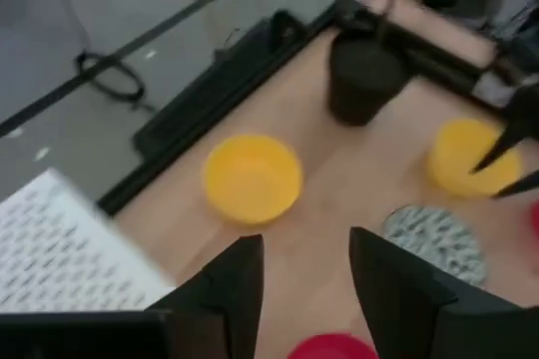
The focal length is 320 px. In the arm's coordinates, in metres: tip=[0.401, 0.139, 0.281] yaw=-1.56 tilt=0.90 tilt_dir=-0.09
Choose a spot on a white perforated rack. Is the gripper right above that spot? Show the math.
White perforated rack: at (46, 259)
Spot straight below the gripper: (252, 333)
Gap right in the image: about -0.164 m
Gap up in the image: about 0.034 m
Image right, in the arm's axes = (cos(yaw), sin(yaw)) = (cos(-1.56), sin(-1.56)) = (0.011, -1.000)
Image up, in the arm's axes = (-sin(yaw), cos(yaw)) = (1.000, 0.011)
Move = gap right * image right + gap up * image up = -0.164 * (0.011, -1.000) + 0.034 * (1.000, 0.011) = (0.032, 0.164) m
Target = tip + move = (0.401, 0.139) + (0.032, 0.164) = (0.433, 0.303) m
Length of the move = sqrt(0.032^2 + 0.164^2) = 0.167 m
Lined up (within 0.02 m)? 0.167 >= 0.02, so no
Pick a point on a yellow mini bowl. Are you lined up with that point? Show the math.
Yellow mini bowl: at (253, 173)
Spot straight below the gripper: (252, 333)
Gap right in the image: about -0.008 m
Gap up in the image: about 0.199 m
Image right, in the arm's axes = (cos(yaw), sin(yaw)) = (cos(-1.56), sin(-1.56)) = (0.011, -1.000)
Image up, in the arm's axes = (-sin(yaw), cos(yaw)) = (1.000, 0.011)
Move = gap right * image right + gap up * image up = -0.008 * (0.011, -1.000) + 0.199 * (1.000, 0.011) = (0.199, 0.010) m
Target = tip + move = (0.401, 0.139) + (0.199, 0.010) = (0.600, 0.149) m
Length of the move = sqrt(0.199^2 + 0.010^2) = 0.199 m
Lined up (within 0.02 m)? 0.199 >= 0.02, so no
